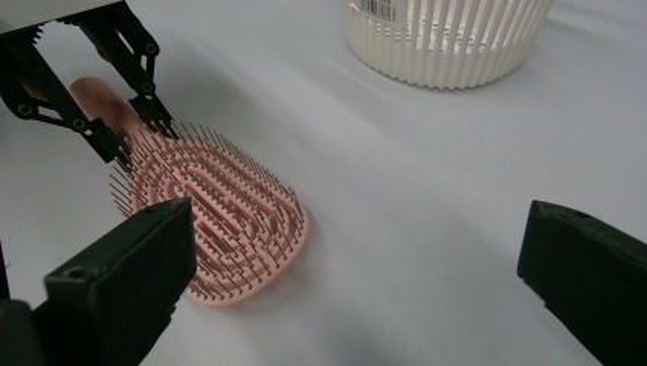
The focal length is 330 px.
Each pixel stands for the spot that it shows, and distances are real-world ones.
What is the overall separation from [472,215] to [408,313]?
64mm

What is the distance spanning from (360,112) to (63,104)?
0.174m

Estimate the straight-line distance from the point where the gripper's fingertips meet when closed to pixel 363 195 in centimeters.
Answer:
7.8

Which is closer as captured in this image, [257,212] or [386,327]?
[386,327]

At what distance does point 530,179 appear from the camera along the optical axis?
18.5 centimetres

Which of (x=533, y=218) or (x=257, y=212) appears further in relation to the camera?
(x=257, y=212)

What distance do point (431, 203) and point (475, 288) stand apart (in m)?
0.049

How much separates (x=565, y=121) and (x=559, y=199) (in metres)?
0.065

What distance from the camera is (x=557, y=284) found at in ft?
0.256

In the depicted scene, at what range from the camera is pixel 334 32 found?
0.992ft

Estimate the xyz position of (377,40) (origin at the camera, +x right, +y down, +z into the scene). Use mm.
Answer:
(38, -100, 232)

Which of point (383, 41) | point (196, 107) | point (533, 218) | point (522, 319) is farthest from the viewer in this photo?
point (196, 107)

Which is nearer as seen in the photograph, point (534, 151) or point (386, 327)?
point (386, 327)

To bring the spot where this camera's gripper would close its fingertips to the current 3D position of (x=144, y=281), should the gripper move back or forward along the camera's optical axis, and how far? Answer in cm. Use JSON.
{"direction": "back", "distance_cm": 4.6}

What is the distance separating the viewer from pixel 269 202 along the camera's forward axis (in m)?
0.177

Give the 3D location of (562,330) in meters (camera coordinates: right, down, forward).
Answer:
(0.100, 0.062, 0.137)

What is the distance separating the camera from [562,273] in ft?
0.251

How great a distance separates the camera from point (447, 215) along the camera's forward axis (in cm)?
17.6

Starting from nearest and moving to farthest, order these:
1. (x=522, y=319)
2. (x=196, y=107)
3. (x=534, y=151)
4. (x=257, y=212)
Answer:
(x=522, y=319) < (x=257, y=212) < (x=534, y=151) < (x=196, y=107)

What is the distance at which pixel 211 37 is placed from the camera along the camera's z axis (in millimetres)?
323

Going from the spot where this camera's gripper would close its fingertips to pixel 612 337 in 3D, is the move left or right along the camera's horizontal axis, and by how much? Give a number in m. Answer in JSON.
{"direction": "right", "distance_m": 0.049}

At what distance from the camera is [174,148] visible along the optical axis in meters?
0.203

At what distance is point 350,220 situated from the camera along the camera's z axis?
18.0cm

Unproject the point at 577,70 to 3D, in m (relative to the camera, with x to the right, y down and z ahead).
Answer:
(0.183, -0.081, 0.237)

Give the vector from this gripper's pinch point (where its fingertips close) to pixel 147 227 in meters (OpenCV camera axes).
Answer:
(-0.047, 0.003, -0.041)

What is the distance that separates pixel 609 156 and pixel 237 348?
0.225m
